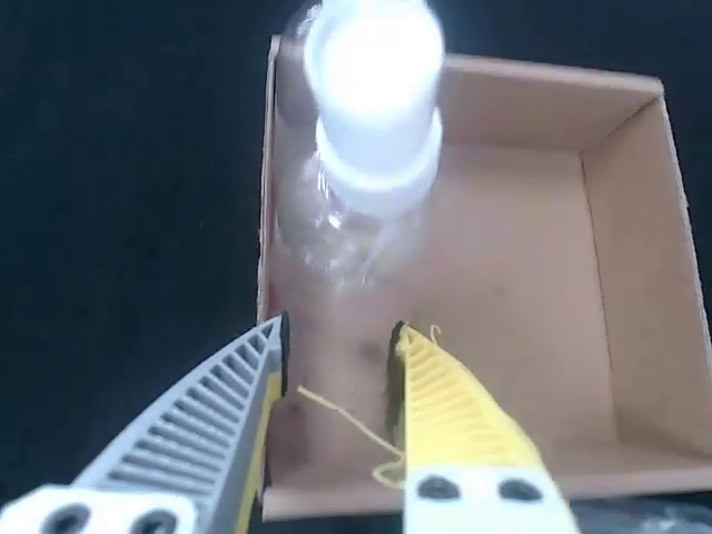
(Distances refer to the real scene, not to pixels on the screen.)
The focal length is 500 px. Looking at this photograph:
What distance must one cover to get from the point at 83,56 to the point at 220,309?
0.425 ft

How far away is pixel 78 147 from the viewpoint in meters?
0.213

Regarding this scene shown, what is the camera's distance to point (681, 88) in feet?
0.903

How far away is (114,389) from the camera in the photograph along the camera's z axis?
189 mm

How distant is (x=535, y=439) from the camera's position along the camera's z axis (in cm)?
20.5

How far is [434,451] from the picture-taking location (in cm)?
9.1

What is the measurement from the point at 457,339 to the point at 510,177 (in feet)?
0.268

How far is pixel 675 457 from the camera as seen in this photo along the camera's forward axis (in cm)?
17.7

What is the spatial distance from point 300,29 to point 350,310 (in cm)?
13.9

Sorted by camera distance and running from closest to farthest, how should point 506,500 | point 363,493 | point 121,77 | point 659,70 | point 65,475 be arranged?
point 506,500, point 363,493, point 65,475, point 121,77, point 659,70

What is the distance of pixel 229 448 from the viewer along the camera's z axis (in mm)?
89

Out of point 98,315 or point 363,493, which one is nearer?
point 363,493

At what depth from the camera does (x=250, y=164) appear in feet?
0.728

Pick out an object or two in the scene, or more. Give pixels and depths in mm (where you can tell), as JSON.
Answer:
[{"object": "box", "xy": [640, 256], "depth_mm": 208}, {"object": "clear bottle", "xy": [335, 228]}, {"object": "black worktop", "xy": [112, 223], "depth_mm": 206}]

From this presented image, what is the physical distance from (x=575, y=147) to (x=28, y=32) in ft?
0.832

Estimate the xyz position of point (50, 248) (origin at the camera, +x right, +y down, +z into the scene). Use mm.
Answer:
(-115, -5, 200)

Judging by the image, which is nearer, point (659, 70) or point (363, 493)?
point (363, 493)

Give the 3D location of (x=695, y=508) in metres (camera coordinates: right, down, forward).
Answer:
(0.143, 0.101, 0.204)
